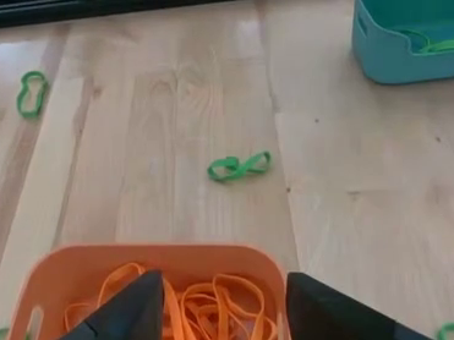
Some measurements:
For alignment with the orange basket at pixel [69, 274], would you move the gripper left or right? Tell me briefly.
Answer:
Hmm, left.
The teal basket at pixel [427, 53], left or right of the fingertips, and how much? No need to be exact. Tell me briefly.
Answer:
8 inches to the right, roughly.
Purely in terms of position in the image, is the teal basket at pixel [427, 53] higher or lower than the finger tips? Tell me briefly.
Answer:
In the image, the teal basket at pixel [427, 53] appears higher than the finger tips.
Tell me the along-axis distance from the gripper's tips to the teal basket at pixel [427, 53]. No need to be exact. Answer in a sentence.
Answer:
The teal basket at pixel [427, 53] is 11 inches ahead.
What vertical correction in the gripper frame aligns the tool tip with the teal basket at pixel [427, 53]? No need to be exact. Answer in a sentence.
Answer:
The gripper's vertical error to the teal basket at pixel [427, 53], expressed in its own frame, is 3 inches up.
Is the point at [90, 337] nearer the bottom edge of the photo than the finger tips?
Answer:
Yes.
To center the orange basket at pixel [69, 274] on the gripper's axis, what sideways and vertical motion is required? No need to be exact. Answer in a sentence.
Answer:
The alignment correction needed for the orange basket at pixel [69, 274] in the end effector's frame is 4 inches to the left and 3 inches down.
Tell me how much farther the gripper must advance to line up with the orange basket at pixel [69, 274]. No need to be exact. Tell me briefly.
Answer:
Looks like 5 inches.
